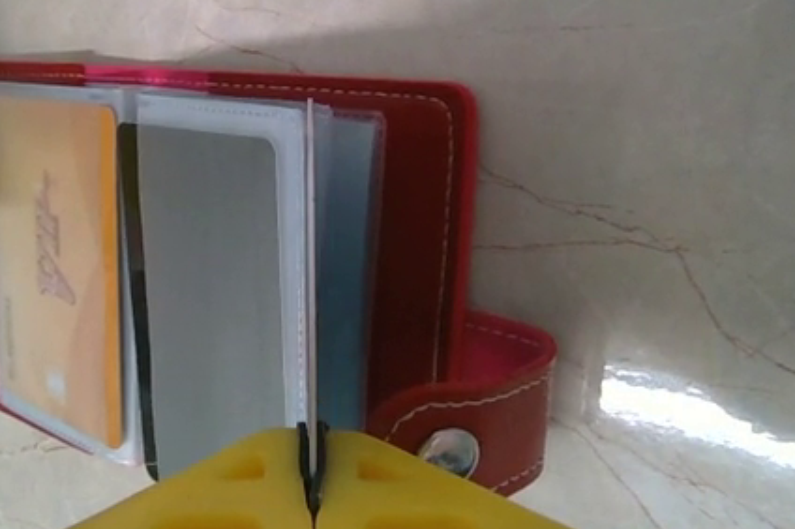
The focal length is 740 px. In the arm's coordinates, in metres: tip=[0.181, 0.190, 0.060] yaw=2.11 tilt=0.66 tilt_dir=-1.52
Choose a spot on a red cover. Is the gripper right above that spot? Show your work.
Red cover: pixel (450, 366)
Going straight down, the gripper lands at: (454, 361)
Offset right in the image ≈ -0.001 m
Offset up in the image ≈ -0.002 m
Image right, in the arm's axes = (cos(yaw), sin(yaw)) = (cos(2.11), sin(2.11)) = (-0.513, 0.858)
Image up, in the arm's axes = (-sin(yaw), cos(yaw)) = (-0.858, -0.513)
Move = offset right × image right + offset up × image up = -0.001 × (-0.513, 0.858) + (-0.002) × (-0.858, -0.513) = (0.002, 0.000) m
New position = tip + move = (0.181, 0.190) + (0.002, 0.000) = (0.183, 0.190) m
Distance to move = √(0.002² + 0.000²) = 0.002 m
Lined up (within 0.02 m)? 0.002 < 0.02, so yes
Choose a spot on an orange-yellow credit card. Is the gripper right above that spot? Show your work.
Orange-yellow credit card: pixel (51, 147)
Going straight down, the gripper lands at: (454, 361)
Offset right in the image ≈ -0.106 m
Offset up in the image ≈ 0.032 m
Image right, in the arm's axes = (cos(yaw), sin(yaw)) = (cos(2.11), sin(2.11)) = (-0.513, 0.858)
Image up, in the arm's axes = (-sin(yaw), cos(yaw)) = (-0.858, -0.513)
Move = offset right × image right + offset up × image up = -0.106 × (-0.513, 0.858) + 0.032 × (-0.858, -0.513) = (0.027, -0.107) m
New position = tip + move = (0.181, 0.190) + (0.027, -0.107) = (0.208, 0.083) m
Distance to move = √(0.027² + (-0.107)²) = 0.110 m
Lined up (within 0.02 m)? 0.110 ≥ 0.02, so no
